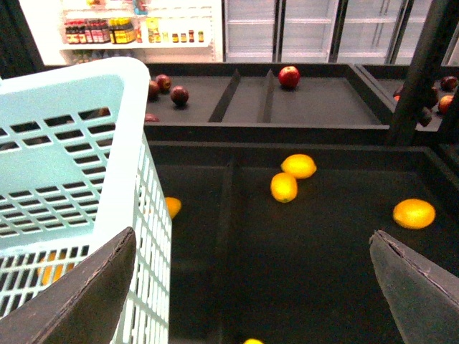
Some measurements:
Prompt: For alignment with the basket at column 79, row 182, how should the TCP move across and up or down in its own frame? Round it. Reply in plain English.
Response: Aligning the claw with the basket at column 79, row 182 in the tool frame takes 18 centimetres to the left and 10 centimetres down.

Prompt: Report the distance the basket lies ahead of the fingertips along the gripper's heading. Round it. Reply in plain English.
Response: Ignoring sideways offset, the basket is ahead of the fingertips along the gripper's pointing direction by 20 centimetres.

